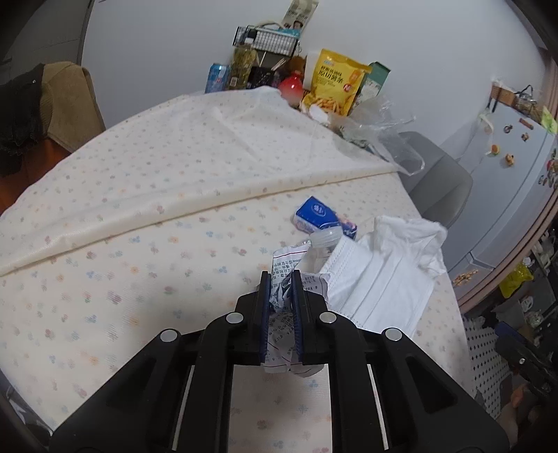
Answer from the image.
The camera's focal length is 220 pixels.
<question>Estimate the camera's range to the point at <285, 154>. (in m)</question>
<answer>0.39 m from the camera.</answer>
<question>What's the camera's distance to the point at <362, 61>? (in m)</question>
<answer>Estimated at 0.75 m.</answer>
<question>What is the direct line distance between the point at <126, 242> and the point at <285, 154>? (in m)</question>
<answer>Around 0.31 m.</answer>
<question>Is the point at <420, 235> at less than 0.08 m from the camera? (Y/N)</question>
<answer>N</answer>
